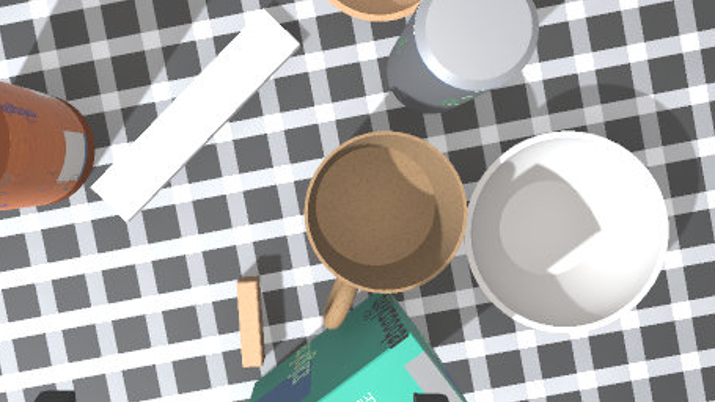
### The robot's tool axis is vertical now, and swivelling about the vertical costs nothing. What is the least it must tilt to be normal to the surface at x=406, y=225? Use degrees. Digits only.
0

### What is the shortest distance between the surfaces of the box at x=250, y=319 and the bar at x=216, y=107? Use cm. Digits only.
7.3

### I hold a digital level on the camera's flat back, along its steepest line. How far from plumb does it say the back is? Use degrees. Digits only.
86

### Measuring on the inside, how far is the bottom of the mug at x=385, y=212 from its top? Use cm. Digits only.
6.7

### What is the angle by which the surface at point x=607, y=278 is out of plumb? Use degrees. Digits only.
41

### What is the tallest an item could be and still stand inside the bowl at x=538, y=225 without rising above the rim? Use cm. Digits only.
3.3

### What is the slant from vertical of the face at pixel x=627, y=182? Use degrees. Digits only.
33

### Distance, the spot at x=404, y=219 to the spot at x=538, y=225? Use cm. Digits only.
8.0

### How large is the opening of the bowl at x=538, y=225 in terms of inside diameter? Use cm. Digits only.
10.6

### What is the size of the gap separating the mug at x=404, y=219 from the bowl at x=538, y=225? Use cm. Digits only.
0.7

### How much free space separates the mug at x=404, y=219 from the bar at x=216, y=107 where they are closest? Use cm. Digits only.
6.3

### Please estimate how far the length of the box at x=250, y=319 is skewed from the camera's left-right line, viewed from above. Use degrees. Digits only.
86

